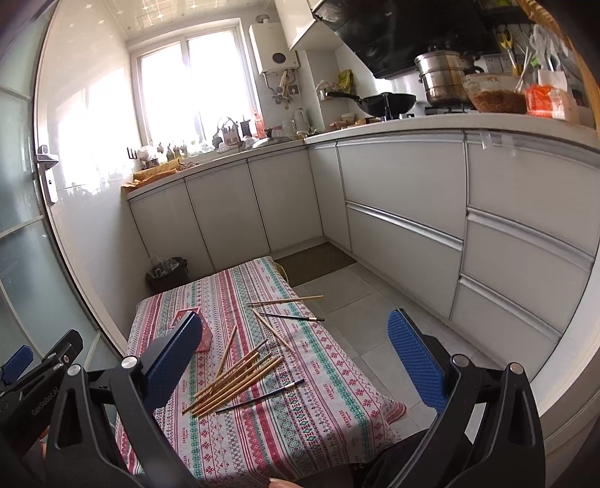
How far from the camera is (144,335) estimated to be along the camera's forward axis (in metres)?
0.617

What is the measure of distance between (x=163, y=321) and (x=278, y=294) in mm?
422

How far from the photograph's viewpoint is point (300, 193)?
59.74 inches

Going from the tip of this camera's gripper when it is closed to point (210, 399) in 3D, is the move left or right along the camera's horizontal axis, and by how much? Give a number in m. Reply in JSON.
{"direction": "left", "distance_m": 0.184}

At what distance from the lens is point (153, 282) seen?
1.132 meters

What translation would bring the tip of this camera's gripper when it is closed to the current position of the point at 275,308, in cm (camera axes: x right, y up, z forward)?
(-6.1, -13.9, 53.4)

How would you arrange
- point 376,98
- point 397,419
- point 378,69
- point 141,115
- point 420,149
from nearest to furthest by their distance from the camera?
point 397,419 < point 420,149 < point 376,98 < point 378,69 < point 141,115

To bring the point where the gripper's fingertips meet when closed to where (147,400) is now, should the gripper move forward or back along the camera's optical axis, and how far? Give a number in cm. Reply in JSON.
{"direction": "back", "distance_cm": 7.1}

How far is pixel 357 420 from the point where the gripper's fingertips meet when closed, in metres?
0.331

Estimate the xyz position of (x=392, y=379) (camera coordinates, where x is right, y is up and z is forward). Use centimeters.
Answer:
(33.5, -45.1, 65.6)

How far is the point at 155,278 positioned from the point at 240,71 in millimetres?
1885

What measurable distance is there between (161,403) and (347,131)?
105.4 centimetres

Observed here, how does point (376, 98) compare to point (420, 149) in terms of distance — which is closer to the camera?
point (420, 149)

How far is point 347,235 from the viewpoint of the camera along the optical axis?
1327 mm

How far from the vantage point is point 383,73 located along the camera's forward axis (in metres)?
1.061

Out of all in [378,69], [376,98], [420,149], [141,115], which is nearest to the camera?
[420,149]

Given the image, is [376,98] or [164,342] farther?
[376,98]

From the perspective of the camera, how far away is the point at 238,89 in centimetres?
169.4

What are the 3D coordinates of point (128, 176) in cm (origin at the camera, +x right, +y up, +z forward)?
(-112.8, 48.5, 120.9)

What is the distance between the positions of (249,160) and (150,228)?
2.483 ft

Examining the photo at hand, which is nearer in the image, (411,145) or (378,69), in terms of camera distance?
(411,145)

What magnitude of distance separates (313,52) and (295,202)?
1310mm

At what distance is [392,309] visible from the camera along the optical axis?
0.968 m

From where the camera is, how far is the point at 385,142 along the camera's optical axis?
75.0 centimetres

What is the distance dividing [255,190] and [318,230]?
0.543 meters

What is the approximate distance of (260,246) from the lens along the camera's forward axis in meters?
1.550

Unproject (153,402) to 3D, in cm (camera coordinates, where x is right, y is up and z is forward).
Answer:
(-5.4, -5.8, 6.1)
